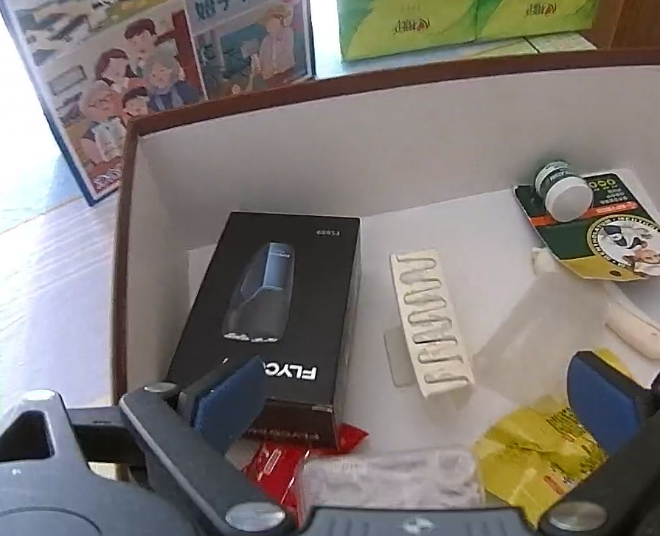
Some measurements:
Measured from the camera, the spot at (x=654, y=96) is 12.5 inches away.
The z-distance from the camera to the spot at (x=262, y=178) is 12.9 inches.
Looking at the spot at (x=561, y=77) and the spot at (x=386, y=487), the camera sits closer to the spot at (x=386, y=487).
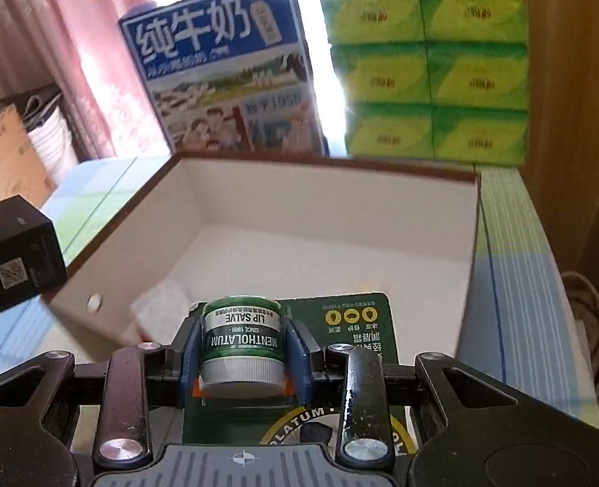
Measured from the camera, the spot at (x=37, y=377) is 2.9 inches away.
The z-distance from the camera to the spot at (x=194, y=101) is 21.0 inches.
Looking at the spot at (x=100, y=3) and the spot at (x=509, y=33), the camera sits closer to the spot at (x=509, y=33).
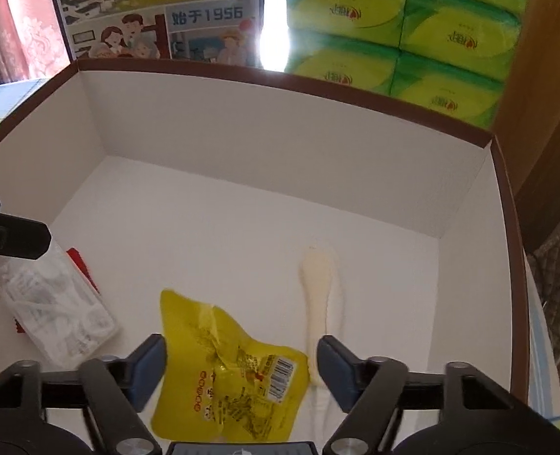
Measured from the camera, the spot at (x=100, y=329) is 8.2 inches away.
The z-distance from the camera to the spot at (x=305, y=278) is 10.9 inches.
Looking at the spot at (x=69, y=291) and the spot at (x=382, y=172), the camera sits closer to the spot at (x=69, y=291).
